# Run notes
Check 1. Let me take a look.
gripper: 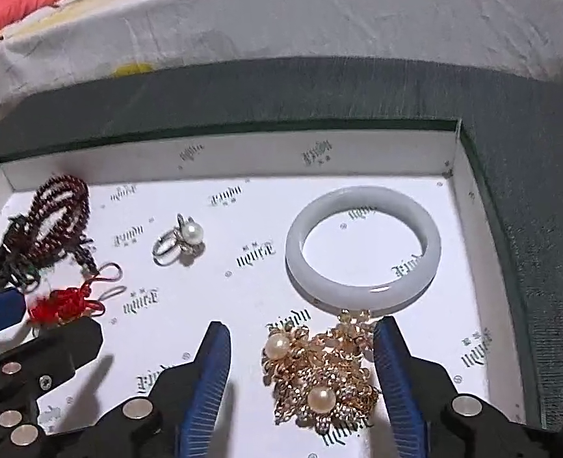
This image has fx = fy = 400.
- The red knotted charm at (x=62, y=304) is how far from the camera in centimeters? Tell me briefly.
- Around 16.6 cm.
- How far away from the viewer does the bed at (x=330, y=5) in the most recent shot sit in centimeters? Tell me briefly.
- Looks like 36.6 cm.
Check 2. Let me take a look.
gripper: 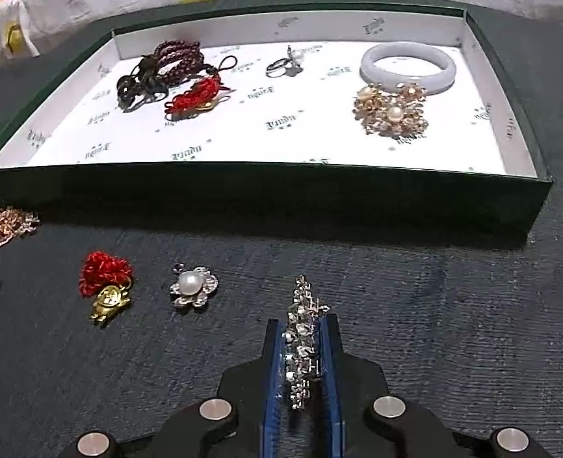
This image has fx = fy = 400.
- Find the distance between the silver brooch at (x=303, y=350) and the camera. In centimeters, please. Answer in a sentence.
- The camera is 12.1 cm from the silver brooch at (x=303, y=350).
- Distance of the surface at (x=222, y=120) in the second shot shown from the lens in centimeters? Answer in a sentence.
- That's 24.5 cm.
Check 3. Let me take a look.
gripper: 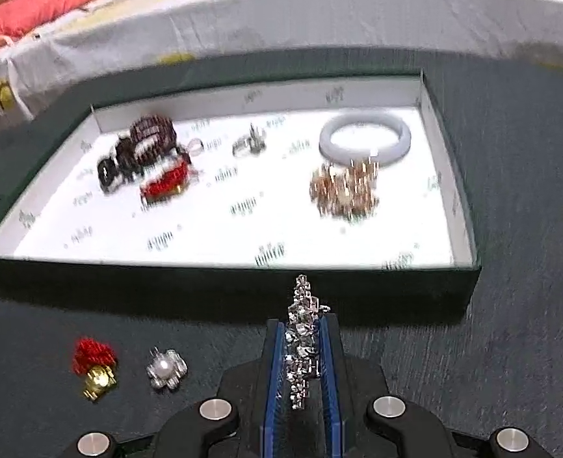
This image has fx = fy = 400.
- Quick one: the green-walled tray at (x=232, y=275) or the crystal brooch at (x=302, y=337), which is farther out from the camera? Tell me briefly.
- Looks like the green-walled tray.
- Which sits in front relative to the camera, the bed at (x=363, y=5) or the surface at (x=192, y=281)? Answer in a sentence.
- It's the surface at (x=192, y=281).
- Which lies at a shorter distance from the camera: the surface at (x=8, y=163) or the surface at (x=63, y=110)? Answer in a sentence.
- The nearer one is the surface at (x=8, y=163).
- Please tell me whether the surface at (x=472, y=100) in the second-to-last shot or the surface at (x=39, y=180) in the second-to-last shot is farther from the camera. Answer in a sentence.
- The surface at (x=472, y=100) in the second-to-last shot is more distant.
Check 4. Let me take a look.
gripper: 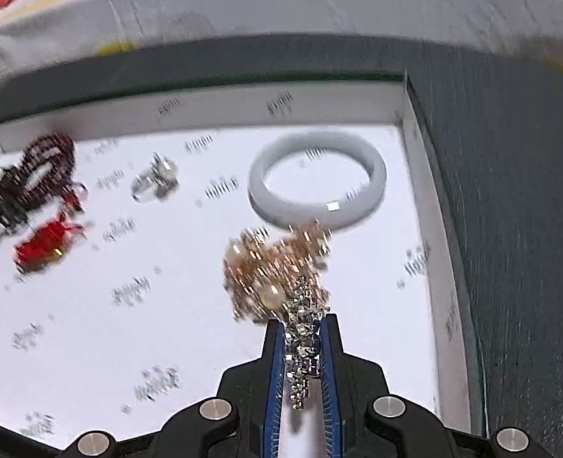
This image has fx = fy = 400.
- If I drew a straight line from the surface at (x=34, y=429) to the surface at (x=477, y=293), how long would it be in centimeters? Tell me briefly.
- Around 19.4 cm, point to point.
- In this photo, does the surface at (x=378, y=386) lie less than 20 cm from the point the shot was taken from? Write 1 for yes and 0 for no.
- 1
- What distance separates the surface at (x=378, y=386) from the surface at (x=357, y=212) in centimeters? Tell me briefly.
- Roughly 10.4 cm.
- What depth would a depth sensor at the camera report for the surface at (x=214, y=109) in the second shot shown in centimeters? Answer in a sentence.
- It's 25.6 cm away.
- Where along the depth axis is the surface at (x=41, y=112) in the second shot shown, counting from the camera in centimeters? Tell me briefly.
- Around 26.6 cm.
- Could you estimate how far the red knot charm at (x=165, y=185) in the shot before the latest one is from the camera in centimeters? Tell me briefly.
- Around 27.7 cm.
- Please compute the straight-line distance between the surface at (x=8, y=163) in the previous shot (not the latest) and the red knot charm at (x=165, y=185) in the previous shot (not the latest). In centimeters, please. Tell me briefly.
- Looks like 28.3 cm.
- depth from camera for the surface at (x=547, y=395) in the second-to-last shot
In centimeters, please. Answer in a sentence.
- The surface at (x=547, y=395) in the second-to-last shot sits about 13.8 cm away.
